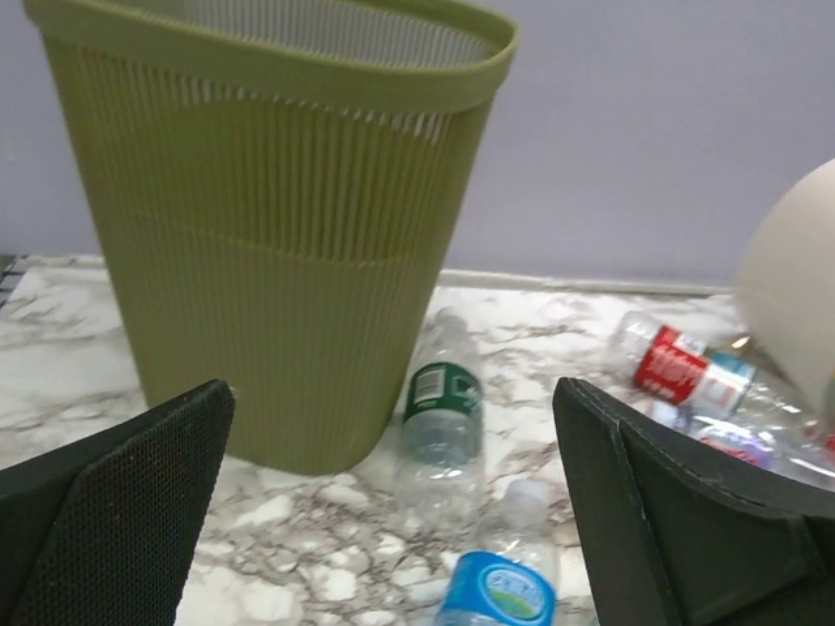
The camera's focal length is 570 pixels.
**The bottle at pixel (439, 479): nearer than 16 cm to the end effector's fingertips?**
No.

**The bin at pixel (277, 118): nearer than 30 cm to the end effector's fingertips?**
Yes.

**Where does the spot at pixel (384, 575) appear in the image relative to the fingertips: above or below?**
Below.

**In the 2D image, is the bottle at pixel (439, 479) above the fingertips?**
No.

